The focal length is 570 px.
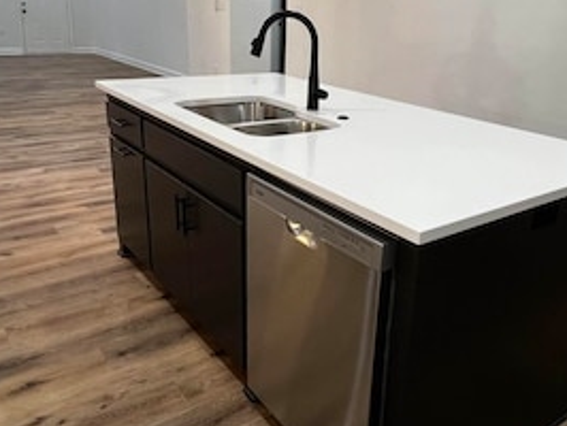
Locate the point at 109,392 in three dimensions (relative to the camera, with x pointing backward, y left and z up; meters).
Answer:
(-2.05, 0.58, -0.61)

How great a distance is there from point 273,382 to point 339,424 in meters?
0.32

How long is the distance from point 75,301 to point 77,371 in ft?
1.67

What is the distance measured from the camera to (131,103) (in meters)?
2.39

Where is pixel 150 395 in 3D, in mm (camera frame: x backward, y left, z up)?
(-2036, 440, -615)

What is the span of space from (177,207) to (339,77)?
2.86 metres

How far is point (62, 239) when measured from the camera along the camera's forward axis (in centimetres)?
321

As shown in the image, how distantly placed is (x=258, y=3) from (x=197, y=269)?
5439 millimetres

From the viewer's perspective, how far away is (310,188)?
1.37m

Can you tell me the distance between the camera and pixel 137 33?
883 centimetres

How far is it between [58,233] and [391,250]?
2530mm

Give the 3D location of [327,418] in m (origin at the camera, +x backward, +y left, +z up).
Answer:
(-1.56, -0.13, -0.55)

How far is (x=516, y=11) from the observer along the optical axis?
3.14 m

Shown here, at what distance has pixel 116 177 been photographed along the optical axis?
2.85 metres

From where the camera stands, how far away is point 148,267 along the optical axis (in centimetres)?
270

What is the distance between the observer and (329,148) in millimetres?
1654

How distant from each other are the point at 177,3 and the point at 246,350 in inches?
256

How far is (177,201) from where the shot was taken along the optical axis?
218 cm
